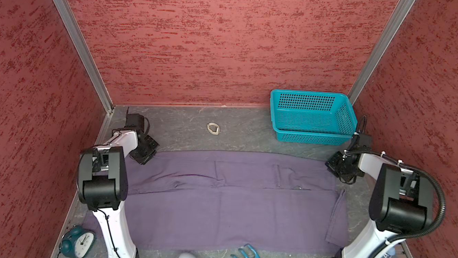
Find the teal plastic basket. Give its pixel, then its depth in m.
(298, 116), 1.205 m
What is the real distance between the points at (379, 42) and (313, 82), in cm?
29.1
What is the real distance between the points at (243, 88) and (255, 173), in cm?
41.8
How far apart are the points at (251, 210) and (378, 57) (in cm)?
82.0
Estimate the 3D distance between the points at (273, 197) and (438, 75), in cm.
65.2
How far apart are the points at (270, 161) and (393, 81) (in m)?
0.56
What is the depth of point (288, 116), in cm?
120.9
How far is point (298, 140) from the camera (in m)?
1.18
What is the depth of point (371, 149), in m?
0.79
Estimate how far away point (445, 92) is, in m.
0.74
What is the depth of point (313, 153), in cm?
107.5
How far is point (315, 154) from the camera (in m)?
1.07
